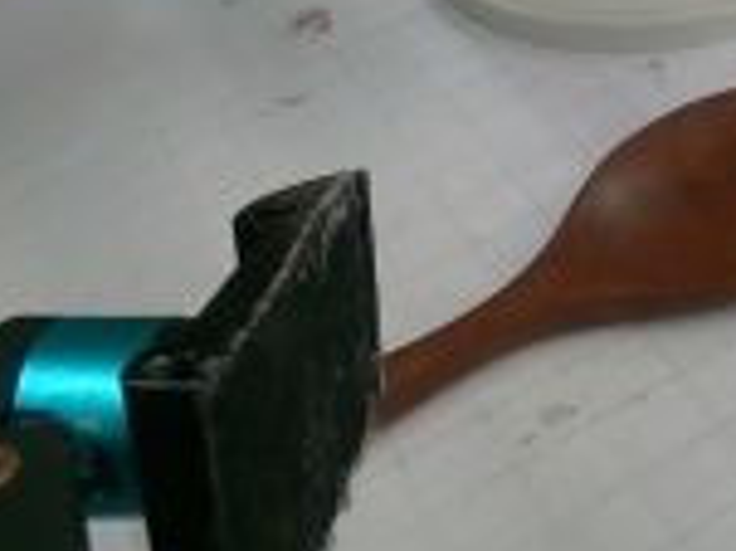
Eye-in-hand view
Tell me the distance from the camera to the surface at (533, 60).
37.7 cm
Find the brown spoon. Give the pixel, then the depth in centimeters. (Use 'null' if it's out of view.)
(689, 216), 28.0 cm
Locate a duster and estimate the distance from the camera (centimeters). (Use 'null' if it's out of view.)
null
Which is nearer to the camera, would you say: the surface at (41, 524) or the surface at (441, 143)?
the surface at (41, 524)
